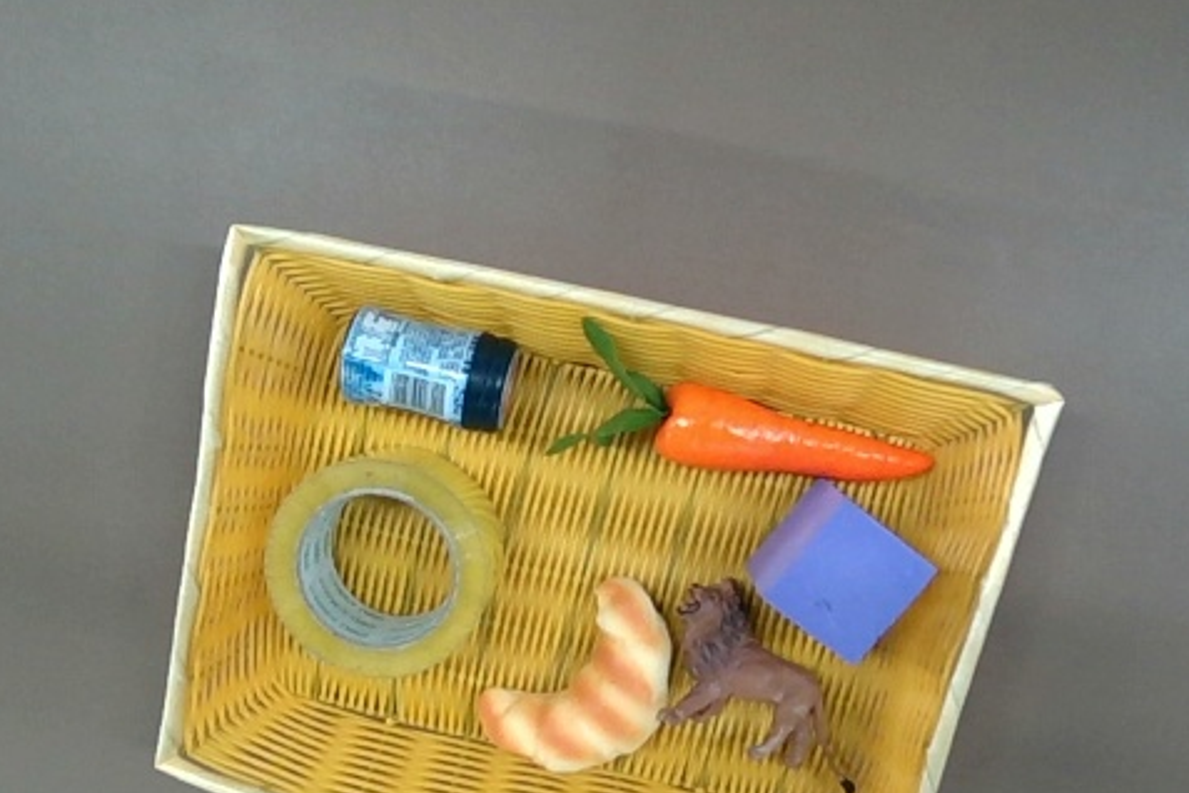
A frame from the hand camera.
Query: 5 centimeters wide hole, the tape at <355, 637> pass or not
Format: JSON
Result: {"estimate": false}
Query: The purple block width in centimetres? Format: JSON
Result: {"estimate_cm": 7.5}
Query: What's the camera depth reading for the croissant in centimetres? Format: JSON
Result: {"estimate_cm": 50.3}
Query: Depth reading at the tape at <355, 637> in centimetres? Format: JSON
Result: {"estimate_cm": 49.0}
